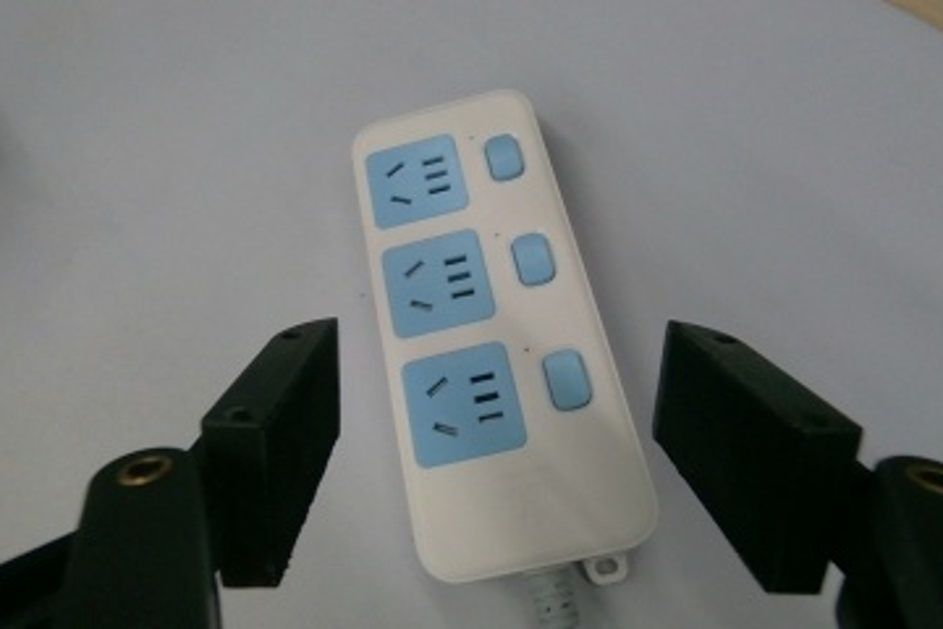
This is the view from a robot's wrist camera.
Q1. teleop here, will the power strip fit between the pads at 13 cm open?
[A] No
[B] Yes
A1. [B] Yes

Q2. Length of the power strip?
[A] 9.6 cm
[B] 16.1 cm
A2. [B] 16.1 cm

